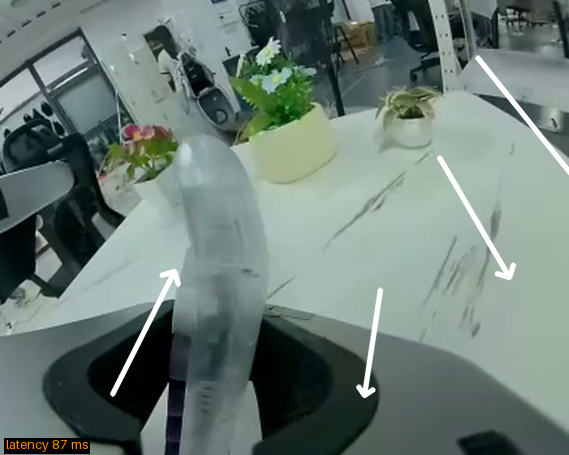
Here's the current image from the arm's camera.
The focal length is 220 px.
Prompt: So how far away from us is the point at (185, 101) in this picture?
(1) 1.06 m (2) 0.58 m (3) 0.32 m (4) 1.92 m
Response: 4

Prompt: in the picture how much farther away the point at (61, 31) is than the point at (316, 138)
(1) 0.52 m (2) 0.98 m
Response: 2

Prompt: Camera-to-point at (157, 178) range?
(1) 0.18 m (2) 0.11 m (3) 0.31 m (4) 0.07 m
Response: 3

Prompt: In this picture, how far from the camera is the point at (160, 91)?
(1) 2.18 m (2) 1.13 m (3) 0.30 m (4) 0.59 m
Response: 1

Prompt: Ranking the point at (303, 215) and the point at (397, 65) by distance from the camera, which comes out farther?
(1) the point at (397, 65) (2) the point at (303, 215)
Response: 1

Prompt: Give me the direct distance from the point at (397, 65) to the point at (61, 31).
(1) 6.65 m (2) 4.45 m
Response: 2

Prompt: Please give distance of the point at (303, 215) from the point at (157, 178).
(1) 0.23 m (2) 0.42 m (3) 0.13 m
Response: 1

